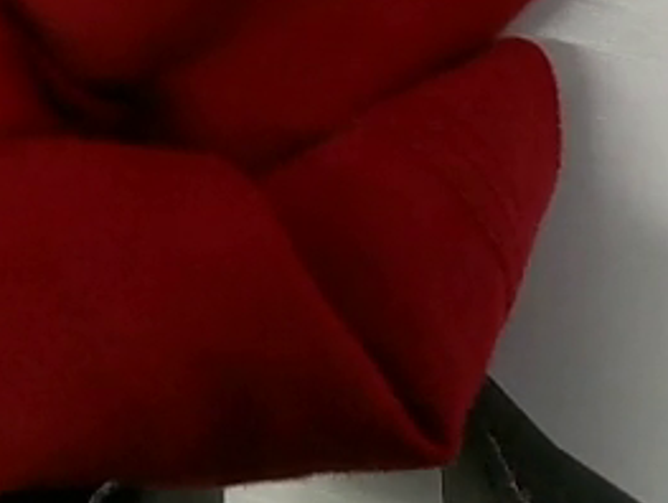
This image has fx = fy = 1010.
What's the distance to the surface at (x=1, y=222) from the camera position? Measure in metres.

around 0.110m

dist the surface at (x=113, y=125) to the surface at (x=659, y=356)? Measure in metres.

around 0.080m

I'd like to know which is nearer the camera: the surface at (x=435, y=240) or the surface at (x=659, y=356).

the surface at (x=435, y=240)

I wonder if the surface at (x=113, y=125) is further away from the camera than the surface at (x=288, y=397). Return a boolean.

true

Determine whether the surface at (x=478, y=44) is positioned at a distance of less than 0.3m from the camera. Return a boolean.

true

